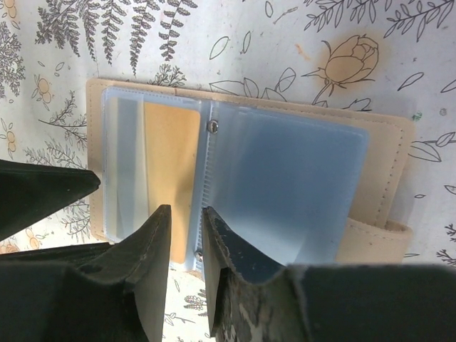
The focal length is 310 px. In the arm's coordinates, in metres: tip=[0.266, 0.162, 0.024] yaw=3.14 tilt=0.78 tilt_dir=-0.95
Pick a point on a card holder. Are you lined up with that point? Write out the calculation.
Card holder: at (265, 164)
Spot straight below the gripper: (197, 204)
Gap right in the image ~ 0.033 m
Gap up in the image ~ 0.025 m
Image right, in the arm's axes = (cos(yaw), sin(yaw)) = (cos(3.14), sin(3.14)) = (-1.000, 0.002)
Image up, in the arm's axes = (-sin(yaw), cos(yaw)) = (-0.002, -1.000)
Move = gap right * image right + gap up * image up = 0.033 * (-1.000, 0.002) + 0.025 * (-0.002, -1.000) = (-0.033, -0.025) m
Goal = tip + move = (0.266, 0.162) + (-0.033, -0.025) = (0.233, 0.137) m
Length of the move = sqrt((-0.033)**2 + (-0.025)**2) = 0.041 m
Lined up (within 0.02 m)? 0.041 >= 0.02, so no
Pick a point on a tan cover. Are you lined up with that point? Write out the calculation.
Tan cover: at (376, 239)
Spot straight below the gripper: (197, 204)
Gap right in the image ~ 0.080 m
Gap up in the image ~ -0.002 m
Image right, in the arm's axes = (cos(yaw), sin(yaw)) = (cos(3.14), sin(3.14)) = (-1.000, 0.002)
Image up, in the arm's axes = (-sin(yaw), cos(yaw)) = (-0.002, -1.000)
Move = gap right * image right + gap up * image up = 0.080 * (-1.000, 0.002) + (-0.002) * (-0.002, -1.000) = (-0.080, 0.002) m
Goal = tip + move = (0.266, 0.162) + (-0.080, 0.002) = (0.186, 0.164) m
Length of the move = sqrt((-0.080)**2 + 0.002**2) = 0.080 m
Lined up (within 0.02 m)? 0.080 >= 0.02, so no
